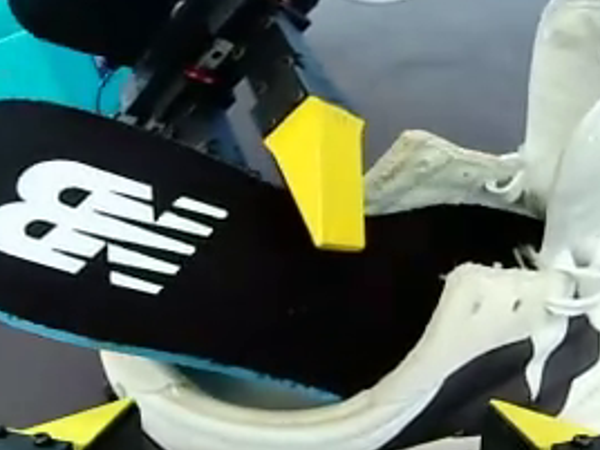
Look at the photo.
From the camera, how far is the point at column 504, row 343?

Somewhere near 12.8 centimeters.

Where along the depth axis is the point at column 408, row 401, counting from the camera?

Around 12.4 centimeters.

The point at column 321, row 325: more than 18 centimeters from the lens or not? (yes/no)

No.

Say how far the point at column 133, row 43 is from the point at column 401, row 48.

Close to 36.7 centimeters.

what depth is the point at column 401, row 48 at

It's roughly 46.8 centimeters from the lens.

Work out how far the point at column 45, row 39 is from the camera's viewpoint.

14.5 centimeters or so.

